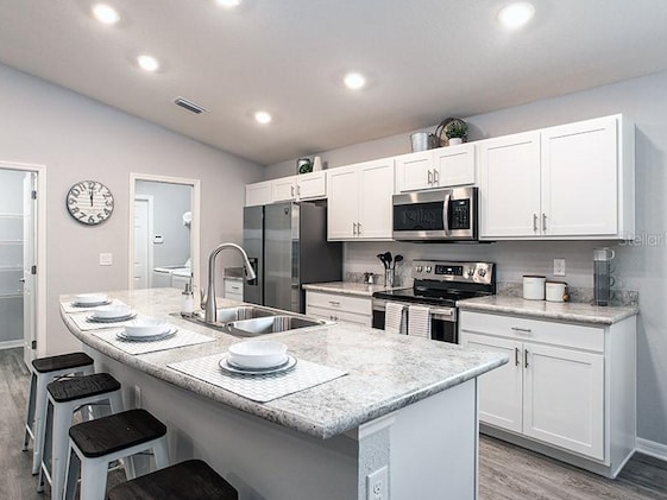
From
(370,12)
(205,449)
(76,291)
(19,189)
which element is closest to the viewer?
(205,449)

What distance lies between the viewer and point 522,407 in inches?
107

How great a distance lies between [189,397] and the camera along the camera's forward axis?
1.64 metres

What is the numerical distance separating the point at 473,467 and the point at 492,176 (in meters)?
2.05

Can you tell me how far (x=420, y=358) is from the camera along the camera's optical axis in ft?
4.79

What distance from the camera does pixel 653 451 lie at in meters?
2.73

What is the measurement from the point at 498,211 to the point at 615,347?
1069mm

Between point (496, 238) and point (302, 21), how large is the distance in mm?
1921

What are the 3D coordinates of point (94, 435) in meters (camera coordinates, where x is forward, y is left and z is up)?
(1.53, 0.85, -0.66)

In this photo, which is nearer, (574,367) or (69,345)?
(574,367)

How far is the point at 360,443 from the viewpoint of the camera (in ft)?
3.53

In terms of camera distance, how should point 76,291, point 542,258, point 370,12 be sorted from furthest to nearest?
point 76,291
point 542,258
point 370,12

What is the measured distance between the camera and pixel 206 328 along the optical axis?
6.44 feet

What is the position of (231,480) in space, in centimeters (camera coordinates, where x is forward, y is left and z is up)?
(146, 34, -77)

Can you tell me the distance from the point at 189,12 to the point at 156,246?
4.91m

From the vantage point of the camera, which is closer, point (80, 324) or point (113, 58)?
point (80, 324)

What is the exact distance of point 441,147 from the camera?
339 cm

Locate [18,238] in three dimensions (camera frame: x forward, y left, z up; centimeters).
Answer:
(540, 403, 15)

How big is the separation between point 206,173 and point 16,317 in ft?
10.1

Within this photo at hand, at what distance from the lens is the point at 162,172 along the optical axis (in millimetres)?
4750

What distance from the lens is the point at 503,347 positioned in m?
2.78

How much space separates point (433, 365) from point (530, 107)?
2530mm

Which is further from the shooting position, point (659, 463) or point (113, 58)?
point (113, 58)
